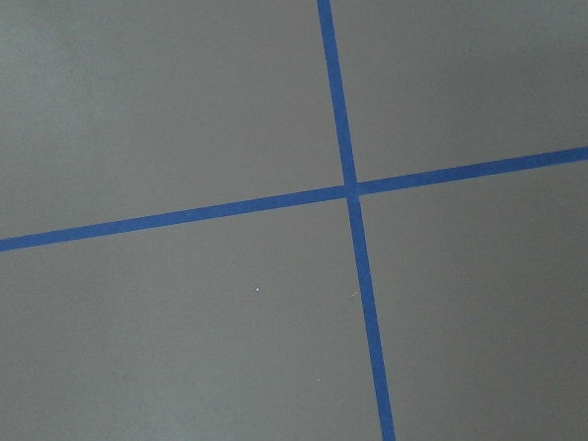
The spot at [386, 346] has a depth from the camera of 36 centimeters.
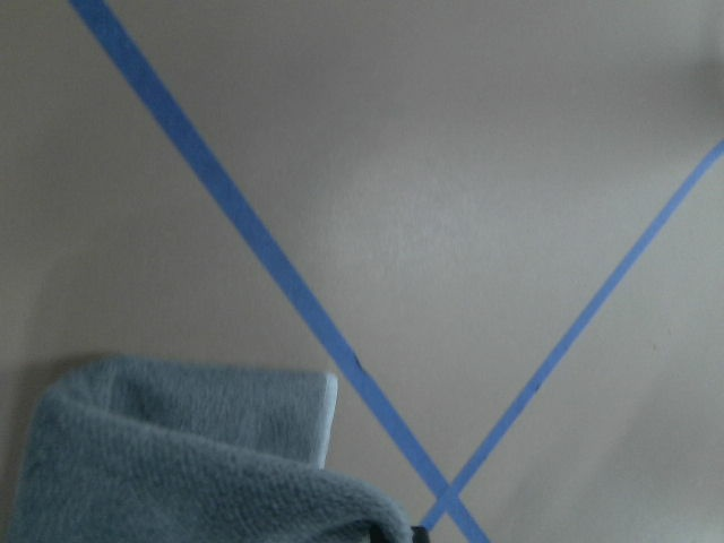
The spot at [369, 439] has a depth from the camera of 25 centimeters.
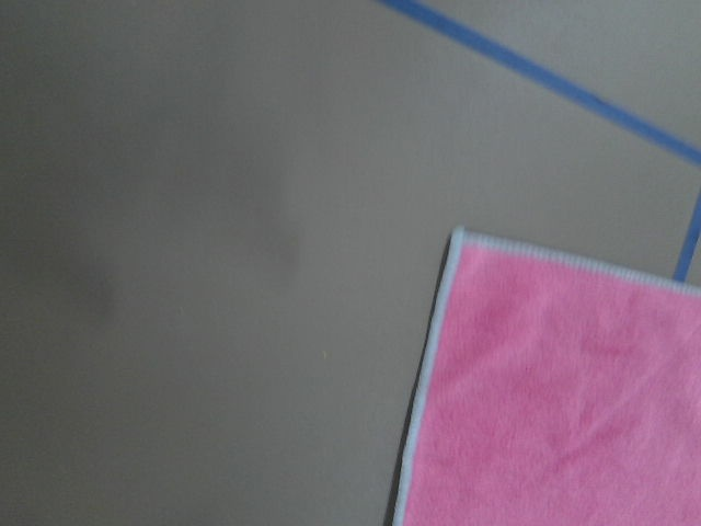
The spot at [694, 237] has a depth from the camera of 34 centimeters.
